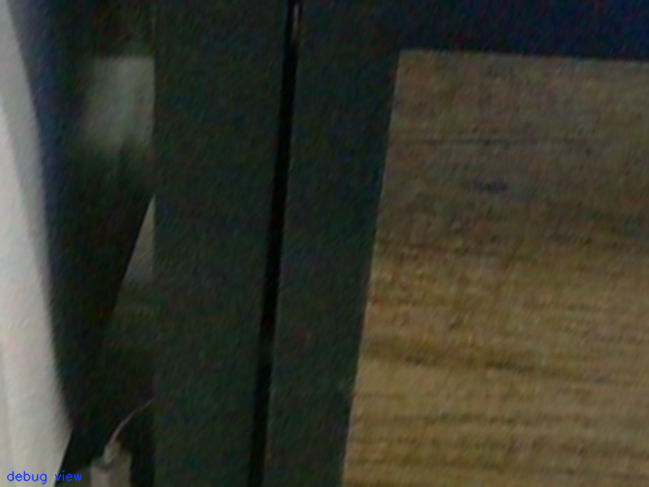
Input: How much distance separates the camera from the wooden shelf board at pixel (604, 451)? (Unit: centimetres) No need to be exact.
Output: 35 cm
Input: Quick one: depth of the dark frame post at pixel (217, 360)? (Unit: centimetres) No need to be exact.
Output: 31 cm
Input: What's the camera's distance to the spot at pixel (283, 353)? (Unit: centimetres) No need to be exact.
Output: 30 cm
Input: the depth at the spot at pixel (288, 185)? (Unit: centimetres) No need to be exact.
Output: 28 cm
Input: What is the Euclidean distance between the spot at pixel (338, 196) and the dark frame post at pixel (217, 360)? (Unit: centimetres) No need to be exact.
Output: 7 cm
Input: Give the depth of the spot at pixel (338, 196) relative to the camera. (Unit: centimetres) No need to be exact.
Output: 28 cm
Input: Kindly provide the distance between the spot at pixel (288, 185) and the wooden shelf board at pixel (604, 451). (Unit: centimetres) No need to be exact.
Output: 17 cm
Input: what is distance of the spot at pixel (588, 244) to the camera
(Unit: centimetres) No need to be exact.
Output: 32 cm
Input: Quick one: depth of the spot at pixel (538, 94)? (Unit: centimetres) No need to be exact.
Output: 30 cm
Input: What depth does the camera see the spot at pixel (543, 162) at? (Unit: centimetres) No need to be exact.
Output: 31 cm
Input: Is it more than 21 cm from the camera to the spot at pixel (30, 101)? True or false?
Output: True
